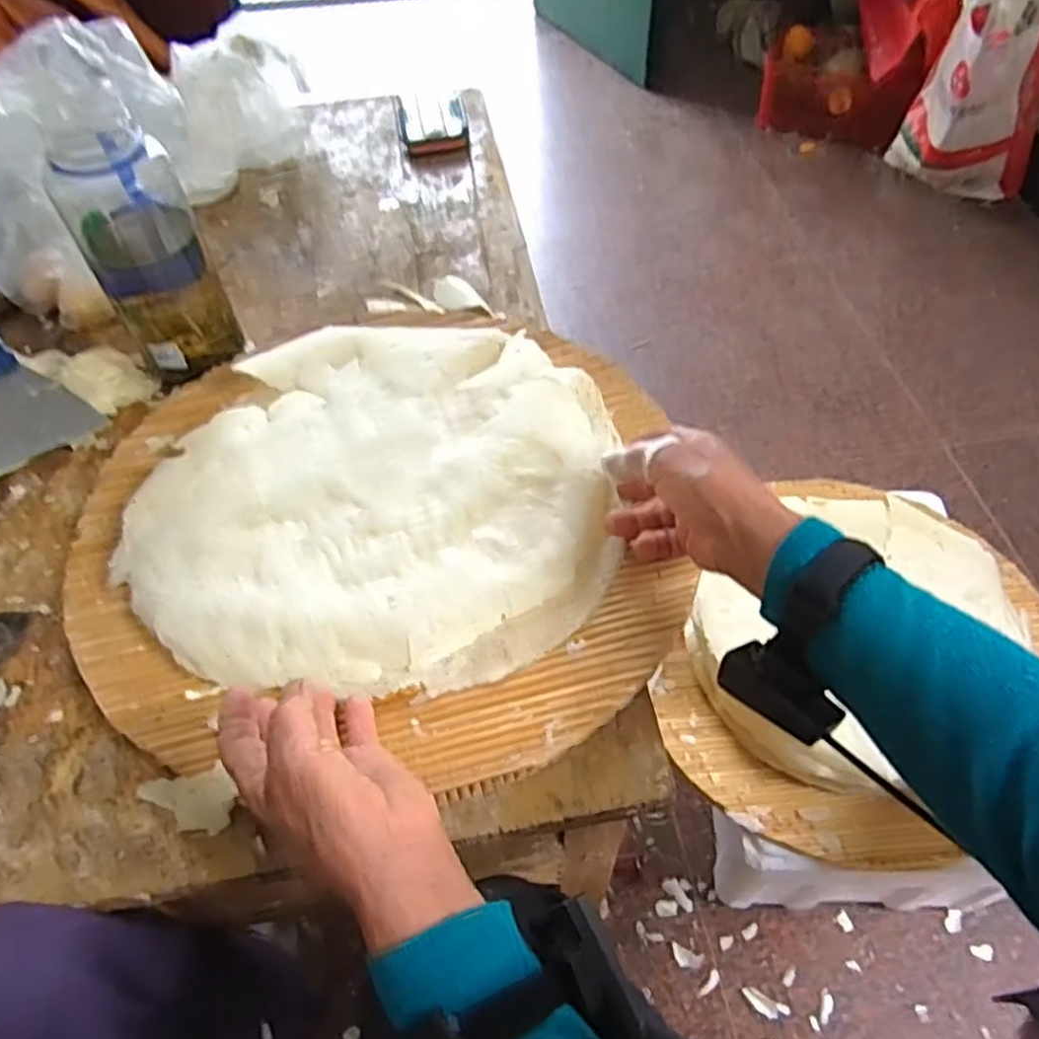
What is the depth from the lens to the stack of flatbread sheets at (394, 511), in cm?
54.8
